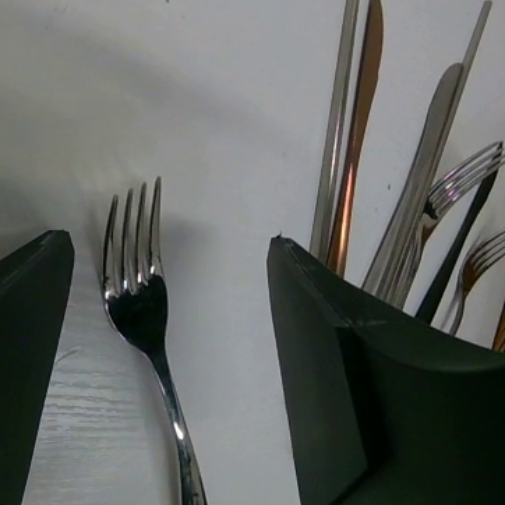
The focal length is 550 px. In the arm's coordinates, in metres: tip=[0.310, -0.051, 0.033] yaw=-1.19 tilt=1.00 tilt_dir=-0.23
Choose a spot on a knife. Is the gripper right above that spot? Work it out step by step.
Knife: at (371, 53)
Going straight down, the gripper lands at: (118, 233)
Offset right in the image ≈ 0.133 m
Offset up in the image ≈ 0.064 m
Image right, in the arm's axes = (cos(yaw), sin(yaw)) = (cos(-1.19), sin(-1.19)) = (0.372, -0.928)
Image up, in the arm's axes = (-sin(yaw), cos(yaw)) = (0.928, 0.372)
Move = offset right · image right + offset up · image up = 0.133 · (0.372, -0.928) + 0.064 · (0.928, 0.372) = (0.109, -0.100) m
Goal = tip + move = (0.310, -0.051) + (0.109, -0.100) = (0.419, -0.151) m
Length of the move = √(0.109² + (-0.100)²) = 0.148 m
Lined up (within 0.02 m)? 0.148 ≥ 0.02, so no
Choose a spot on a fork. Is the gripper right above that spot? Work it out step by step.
Fork: at (136, 297)
Going straight down, the gripper lands at: (118, 233)
Offset right in the image ≈ 0.005 m
Offset up in the image ≈ -0.022 m
Image right, in the arm's axes = (cos(yaw), sin(yaw)) = (cos(-1.19), sin(-1.19)) = (0.372, -0.928)
Image up, in the arm's axes = (-sin(yaw), cos(yaw)) = (0.928, 0.372)
Move = offset right · image right + offset up · image up = 0.005 · (0.372, -0.928) + (-0.022) · (0.928, 0.372) = (-0.019, -0.013) m
Goal = tip + move = (0.310, -0.051) + (-0.019, -0.013) = (0.291, -0.064) m
Length of the move = √((-0.019)² + (-0.013)²) = 0.023 m
Lined up (within 0.02 m)? 0.023 ≥ 0.02, so no
